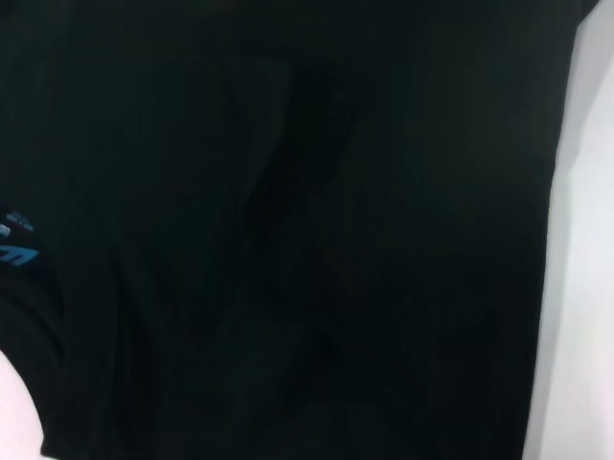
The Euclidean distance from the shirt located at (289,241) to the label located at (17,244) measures 14.5 centimetres.
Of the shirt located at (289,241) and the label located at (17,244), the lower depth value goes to the shirt.
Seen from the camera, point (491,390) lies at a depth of 19.4 centimetres.
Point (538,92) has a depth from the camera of 20.1 centimetres.
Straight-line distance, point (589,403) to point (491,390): 2.9 centimetres.
